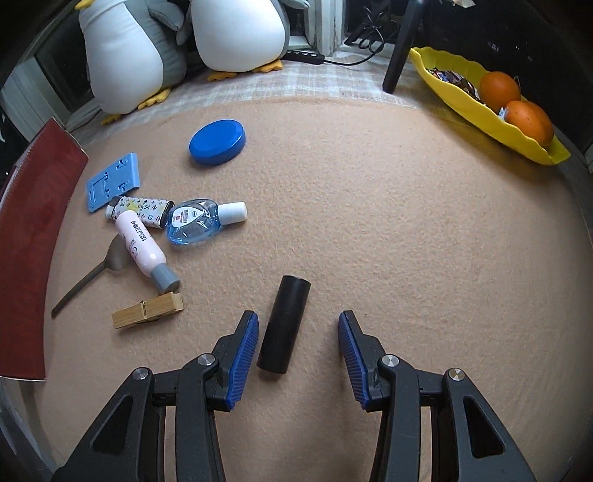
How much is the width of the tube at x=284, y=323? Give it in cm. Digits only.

1.6

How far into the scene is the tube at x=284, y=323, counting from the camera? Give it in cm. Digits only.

11.3

